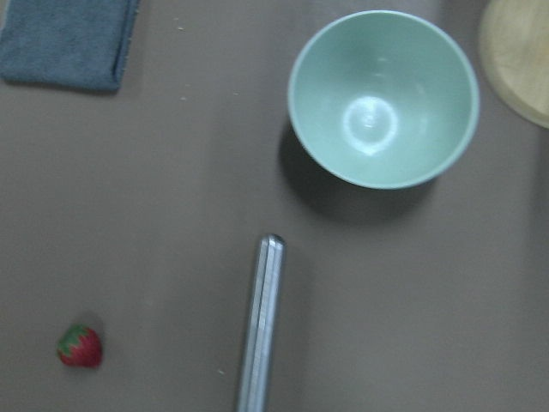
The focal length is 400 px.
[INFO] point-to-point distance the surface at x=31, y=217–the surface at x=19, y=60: 14.5 centimeters
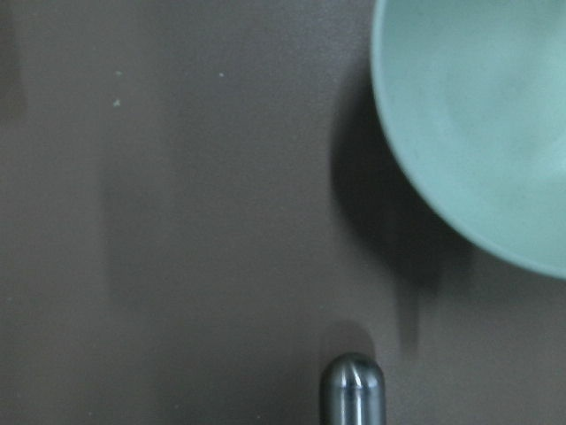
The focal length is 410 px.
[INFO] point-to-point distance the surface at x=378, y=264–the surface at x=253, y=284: 5.6 centimeters
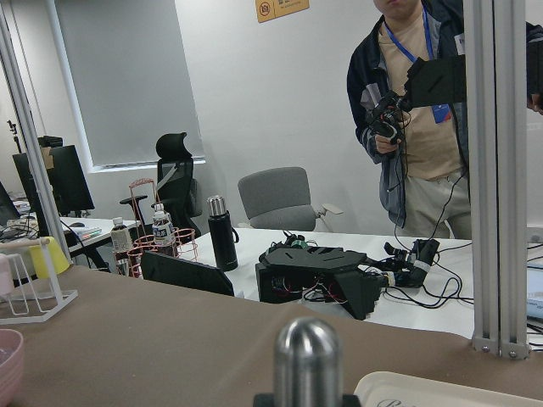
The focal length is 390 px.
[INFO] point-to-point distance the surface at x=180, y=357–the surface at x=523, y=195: 56.8 centimeters
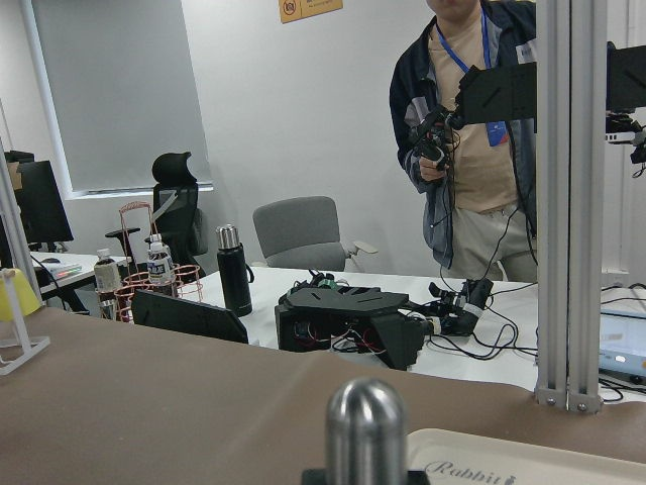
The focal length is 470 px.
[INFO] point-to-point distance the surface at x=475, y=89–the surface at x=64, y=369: 102.6 centimeters
